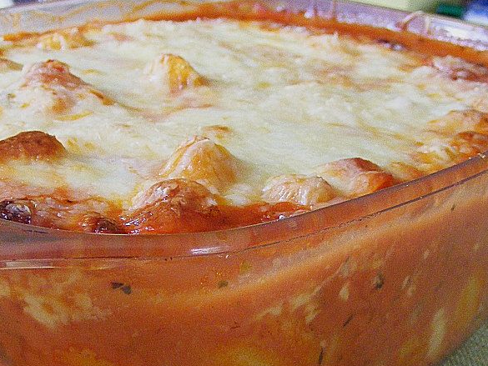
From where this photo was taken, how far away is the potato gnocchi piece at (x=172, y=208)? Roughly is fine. 0.30 metres
